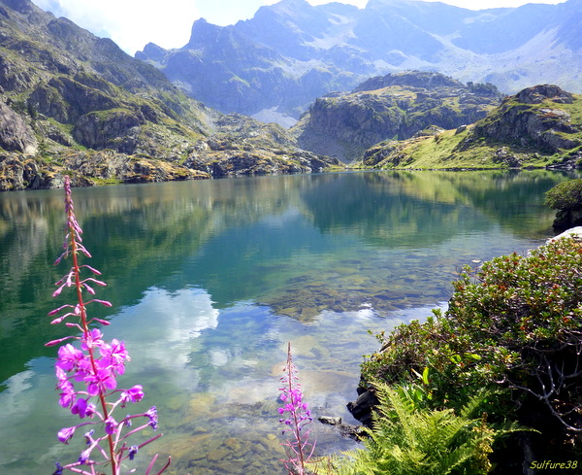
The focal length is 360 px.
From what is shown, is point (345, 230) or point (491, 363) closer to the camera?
point (491, 363)

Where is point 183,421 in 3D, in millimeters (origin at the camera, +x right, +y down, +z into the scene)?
(-4418, 7556, 14875)

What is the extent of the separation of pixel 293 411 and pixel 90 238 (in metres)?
59.7

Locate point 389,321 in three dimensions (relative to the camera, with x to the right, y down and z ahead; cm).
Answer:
(633, 537, 2322)

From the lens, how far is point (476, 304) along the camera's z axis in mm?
11719

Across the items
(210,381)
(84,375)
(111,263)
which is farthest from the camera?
(111,263)

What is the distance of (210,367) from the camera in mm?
19109

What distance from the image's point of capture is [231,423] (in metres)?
14.6

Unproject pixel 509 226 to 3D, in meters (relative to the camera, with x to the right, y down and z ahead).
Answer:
(30.70, -1.50, 50.66)

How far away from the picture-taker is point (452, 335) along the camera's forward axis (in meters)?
11.2

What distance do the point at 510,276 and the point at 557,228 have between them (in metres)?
44.4

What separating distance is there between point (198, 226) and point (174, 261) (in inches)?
880

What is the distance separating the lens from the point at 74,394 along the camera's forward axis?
3.32 meters

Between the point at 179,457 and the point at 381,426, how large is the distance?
26.5ft

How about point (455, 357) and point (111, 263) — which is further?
point (111, 263)

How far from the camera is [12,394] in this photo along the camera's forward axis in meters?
17.5

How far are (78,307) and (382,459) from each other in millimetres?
6503

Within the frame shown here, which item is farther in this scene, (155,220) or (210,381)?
(155,220)

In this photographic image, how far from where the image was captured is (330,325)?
75.8ft

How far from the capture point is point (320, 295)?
2844 cm

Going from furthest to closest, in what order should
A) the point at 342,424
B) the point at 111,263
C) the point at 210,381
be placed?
the point at 111,263 > the point at 210,381 > the point at 342,424

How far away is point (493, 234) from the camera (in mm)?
46250

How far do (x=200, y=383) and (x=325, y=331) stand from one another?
812 centimetres
